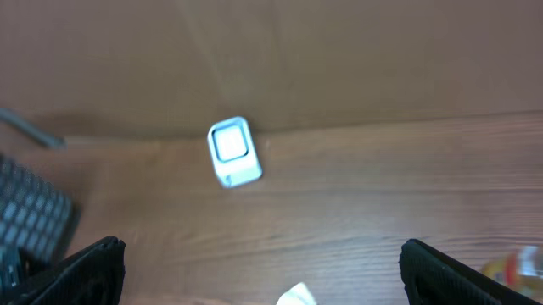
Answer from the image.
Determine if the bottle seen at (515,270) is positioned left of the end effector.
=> No
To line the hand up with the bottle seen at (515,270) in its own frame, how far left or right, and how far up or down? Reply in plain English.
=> To line the gripper up with the bottle seen at (515,270) in its own frame, it should move 30.8 cm right and 20.8 cm down.
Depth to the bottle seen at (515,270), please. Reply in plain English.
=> From the viewpoint of this photo, the bottle seen at (515,270) is 34.3 cm away.
